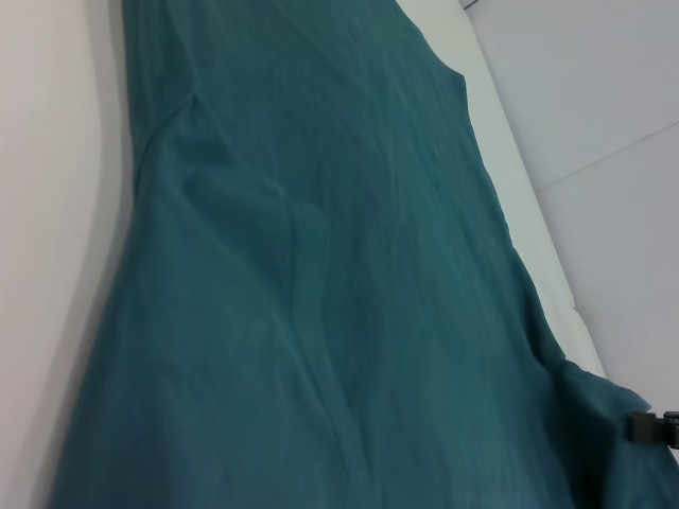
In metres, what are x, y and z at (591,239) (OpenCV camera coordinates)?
(0.355, -0.027, 0.892)

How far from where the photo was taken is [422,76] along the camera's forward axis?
0.680 metres

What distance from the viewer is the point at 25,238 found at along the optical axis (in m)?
0.203

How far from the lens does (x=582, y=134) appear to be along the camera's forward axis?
0.938 metres

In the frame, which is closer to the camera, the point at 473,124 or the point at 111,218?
the point at 111,218

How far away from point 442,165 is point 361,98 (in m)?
0.140

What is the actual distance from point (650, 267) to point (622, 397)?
34.7 cm

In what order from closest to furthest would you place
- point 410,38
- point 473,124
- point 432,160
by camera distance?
point 432,160 → point 410,38 → point 473,124

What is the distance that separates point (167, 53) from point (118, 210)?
78 mm

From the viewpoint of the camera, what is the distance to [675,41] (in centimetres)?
88.3

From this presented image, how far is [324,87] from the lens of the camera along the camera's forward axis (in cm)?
45.1

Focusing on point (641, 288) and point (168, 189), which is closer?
point (168, 189)

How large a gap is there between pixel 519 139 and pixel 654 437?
601 mm

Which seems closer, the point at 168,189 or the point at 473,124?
the point at 168,189

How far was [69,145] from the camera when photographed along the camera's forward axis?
0.234 meters

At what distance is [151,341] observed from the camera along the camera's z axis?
0.215 m

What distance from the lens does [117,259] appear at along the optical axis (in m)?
0.230

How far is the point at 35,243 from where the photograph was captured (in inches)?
8.06

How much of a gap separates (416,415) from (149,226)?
19.3cm

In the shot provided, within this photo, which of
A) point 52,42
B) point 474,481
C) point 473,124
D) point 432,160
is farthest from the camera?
point 473,124

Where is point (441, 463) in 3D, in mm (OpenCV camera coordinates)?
(61, 114, 359)

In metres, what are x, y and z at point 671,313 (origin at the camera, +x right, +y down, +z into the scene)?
(0.417, 0.067, 0.803)

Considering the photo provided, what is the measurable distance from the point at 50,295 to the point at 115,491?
0.063 metres
